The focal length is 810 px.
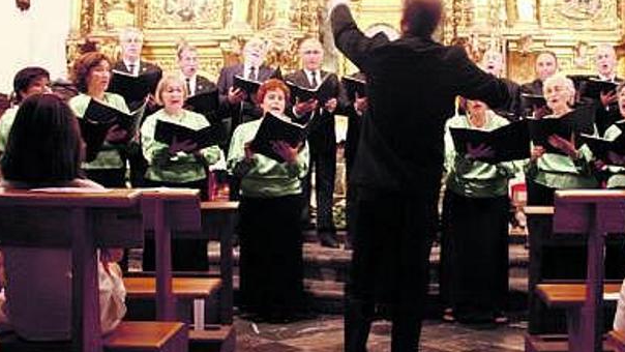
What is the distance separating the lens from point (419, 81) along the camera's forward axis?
3.39 metres

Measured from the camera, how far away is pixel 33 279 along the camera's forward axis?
2891mm

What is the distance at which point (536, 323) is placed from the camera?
418cm

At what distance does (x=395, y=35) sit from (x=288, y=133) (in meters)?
5.47

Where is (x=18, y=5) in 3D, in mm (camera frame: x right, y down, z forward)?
(-3222, -1870, 9059)

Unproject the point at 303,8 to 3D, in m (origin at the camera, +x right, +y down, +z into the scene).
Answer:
(-0.11, -2.14, 10.35)

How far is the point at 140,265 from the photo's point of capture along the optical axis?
22.2ft

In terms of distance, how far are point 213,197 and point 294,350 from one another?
3.38 meters

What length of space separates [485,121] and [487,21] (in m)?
4.79

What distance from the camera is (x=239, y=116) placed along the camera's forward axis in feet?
21.5

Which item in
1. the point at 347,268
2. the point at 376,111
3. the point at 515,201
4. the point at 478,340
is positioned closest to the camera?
the point at 376,111

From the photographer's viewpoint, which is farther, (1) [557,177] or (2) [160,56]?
(2) [160,56]

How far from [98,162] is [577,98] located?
348 cm

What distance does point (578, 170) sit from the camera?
513 centimetres

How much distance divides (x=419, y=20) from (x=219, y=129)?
2673mm

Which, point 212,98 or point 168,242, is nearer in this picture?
point 168,242

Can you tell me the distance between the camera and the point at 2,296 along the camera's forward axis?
10.4ft

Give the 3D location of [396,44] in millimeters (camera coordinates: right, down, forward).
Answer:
(356, -557, 3391)

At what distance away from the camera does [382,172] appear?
339cm

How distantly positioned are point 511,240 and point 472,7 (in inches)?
151

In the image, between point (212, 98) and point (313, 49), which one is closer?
point (212, 98)

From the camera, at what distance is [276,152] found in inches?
201

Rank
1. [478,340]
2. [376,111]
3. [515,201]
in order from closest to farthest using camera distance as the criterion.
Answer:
[376,111] → [478,340] → [515,201]
